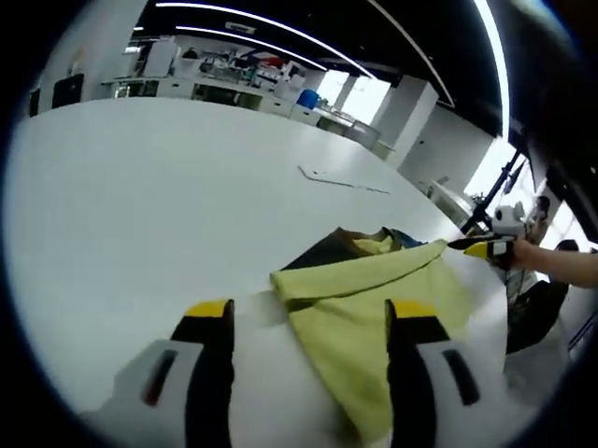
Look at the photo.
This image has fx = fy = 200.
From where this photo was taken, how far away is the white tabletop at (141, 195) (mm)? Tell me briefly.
About 169 mm from the camera.

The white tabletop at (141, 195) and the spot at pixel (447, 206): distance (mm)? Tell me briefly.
Looks like 2867 mm.

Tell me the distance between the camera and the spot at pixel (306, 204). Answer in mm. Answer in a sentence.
The spot at pixel (306, 204) sits about 302 mm away.

